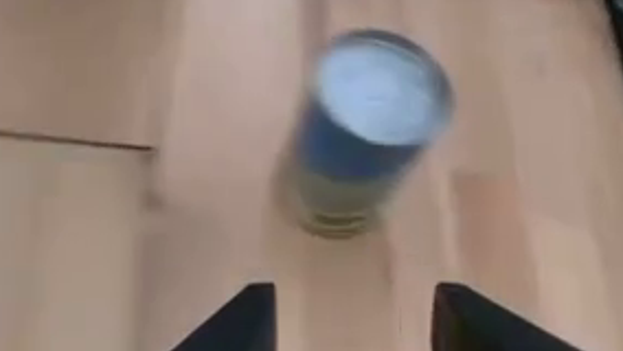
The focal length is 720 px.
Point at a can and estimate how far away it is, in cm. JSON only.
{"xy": [376, 115], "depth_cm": 32.8}
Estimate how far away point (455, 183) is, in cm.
43.8
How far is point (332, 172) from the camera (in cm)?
35.1
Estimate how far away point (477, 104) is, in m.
0.472
